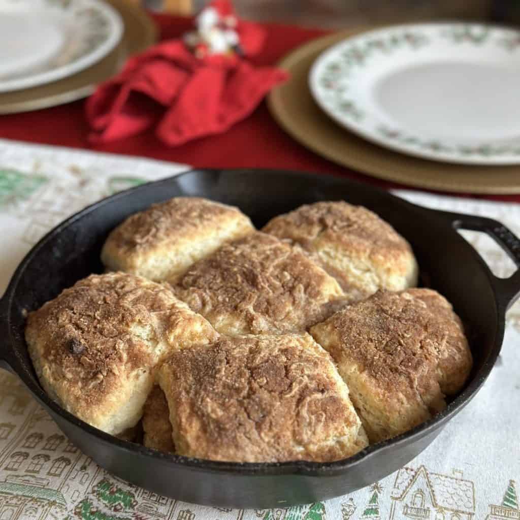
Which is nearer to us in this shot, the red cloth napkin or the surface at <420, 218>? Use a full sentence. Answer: Between the red cloth napkin and the surface at <420, 218>, the one closer to the camera is the surface at <420, 218>.
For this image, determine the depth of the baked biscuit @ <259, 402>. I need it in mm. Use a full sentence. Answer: The depth of the baked biscuit @ <259, 402> is 489 millimetres.
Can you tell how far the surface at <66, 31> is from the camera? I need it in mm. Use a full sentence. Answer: The photo places the surface at <66, 31> at a depth of 985 millimetres.
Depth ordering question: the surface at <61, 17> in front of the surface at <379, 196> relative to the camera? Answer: no
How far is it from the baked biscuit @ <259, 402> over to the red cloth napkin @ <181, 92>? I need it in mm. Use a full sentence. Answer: The Euclidean distance from the baked biscuit @ <259, 402> to the red cloth napkin @ <181, 92> measures 433 millimetres.
